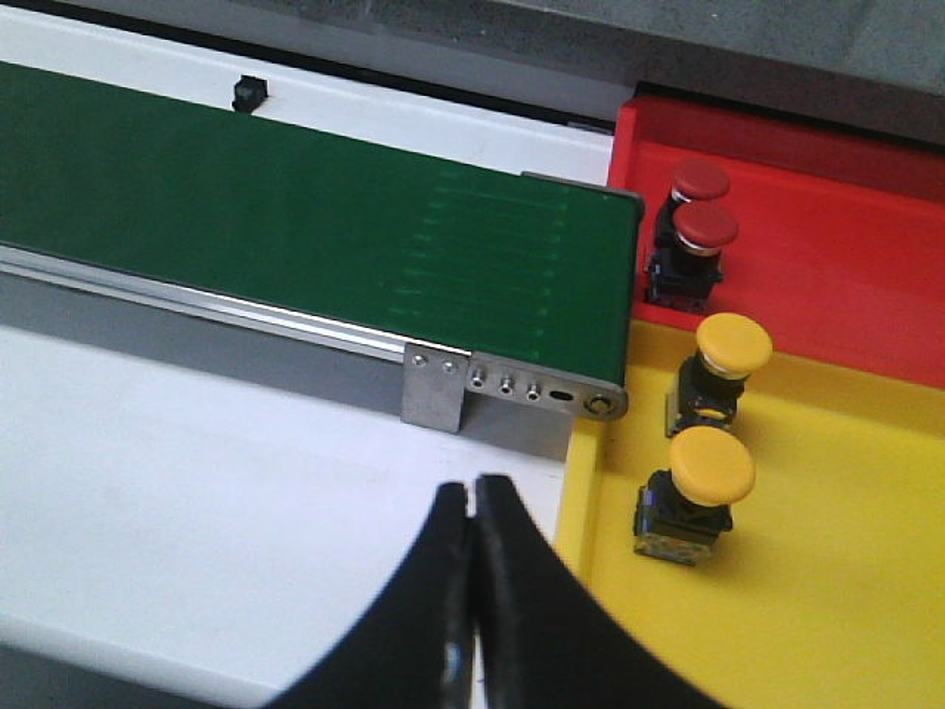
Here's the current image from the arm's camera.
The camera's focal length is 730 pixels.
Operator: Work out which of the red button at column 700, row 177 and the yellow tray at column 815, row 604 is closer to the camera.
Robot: yellow tray
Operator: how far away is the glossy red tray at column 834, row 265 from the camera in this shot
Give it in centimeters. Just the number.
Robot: 53.0
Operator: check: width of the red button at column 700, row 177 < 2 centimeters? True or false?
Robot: False.
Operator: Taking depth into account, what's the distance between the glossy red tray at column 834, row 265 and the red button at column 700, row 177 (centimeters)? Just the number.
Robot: 14.8
